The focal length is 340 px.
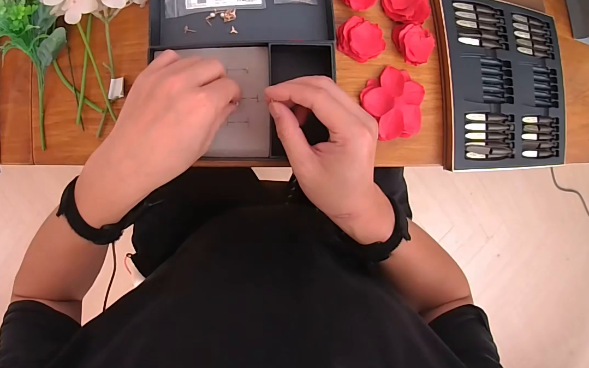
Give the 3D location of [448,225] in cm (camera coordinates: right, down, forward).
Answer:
(57.4, 15.6, 114.2)

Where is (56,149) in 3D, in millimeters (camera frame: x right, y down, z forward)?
(-306, -42, 357)

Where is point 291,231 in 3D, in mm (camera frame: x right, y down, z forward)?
(-3, 57, 407)

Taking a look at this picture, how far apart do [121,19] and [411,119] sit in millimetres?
367

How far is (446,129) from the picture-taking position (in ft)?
1.270

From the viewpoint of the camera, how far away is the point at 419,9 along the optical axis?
349mm

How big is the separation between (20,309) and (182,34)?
366 mm

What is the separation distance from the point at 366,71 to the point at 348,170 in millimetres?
159

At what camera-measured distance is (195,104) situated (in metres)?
0.246

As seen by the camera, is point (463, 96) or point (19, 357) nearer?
point (19, 357)

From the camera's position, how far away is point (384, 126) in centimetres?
38.2

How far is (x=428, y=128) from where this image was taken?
0.391 metres

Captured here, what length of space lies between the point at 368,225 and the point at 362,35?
0.672 ft

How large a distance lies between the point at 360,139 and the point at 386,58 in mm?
171

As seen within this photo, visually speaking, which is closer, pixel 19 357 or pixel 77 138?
pixel 19 357

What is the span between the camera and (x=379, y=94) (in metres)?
0.371

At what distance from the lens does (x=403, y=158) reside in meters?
0.397

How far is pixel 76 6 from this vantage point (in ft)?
0.818

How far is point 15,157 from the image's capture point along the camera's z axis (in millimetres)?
351

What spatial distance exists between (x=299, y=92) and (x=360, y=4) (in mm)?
169
